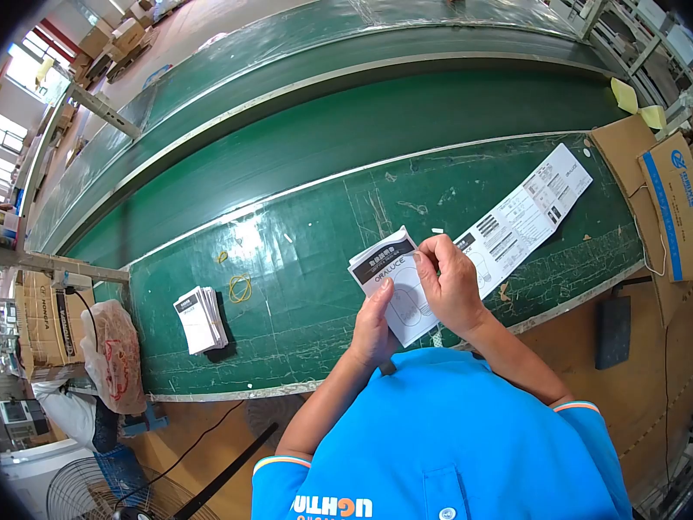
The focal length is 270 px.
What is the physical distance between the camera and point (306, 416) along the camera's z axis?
0.307 m

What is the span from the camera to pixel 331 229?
0.536 meters

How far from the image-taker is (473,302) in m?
0.269

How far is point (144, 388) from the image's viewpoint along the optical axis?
56.6 centimetres

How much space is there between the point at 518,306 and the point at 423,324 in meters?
0.292

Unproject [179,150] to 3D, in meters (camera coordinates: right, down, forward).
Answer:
(-0.482, -0.316, 0.607)

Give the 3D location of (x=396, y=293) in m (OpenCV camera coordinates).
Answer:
(0.058, 0.039, 0.305)

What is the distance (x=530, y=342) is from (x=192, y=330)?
61.28 inches

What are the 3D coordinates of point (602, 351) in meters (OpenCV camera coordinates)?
(1.353, 0.481, 0.842)

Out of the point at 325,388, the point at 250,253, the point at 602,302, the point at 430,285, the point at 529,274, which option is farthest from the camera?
the point at 602,302

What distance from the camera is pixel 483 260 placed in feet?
1.559

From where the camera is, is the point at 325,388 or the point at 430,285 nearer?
the point at 430,285

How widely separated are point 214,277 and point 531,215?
71.5 cm

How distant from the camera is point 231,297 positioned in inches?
21.70

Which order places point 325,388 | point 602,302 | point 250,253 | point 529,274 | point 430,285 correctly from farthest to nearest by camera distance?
point 602,302 > point 250,253 > point 529,274 > point 325,388 > point 430,285

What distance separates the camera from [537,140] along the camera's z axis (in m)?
0.496

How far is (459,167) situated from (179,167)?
75.4cm

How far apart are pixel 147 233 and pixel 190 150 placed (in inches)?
10.94

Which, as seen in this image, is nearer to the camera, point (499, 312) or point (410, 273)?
point (410, 273)

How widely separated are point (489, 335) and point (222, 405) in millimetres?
1635

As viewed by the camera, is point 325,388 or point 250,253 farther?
point 250,253

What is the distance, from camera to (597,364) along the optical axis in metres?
0.839

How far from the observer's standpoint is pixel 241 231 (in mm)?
570
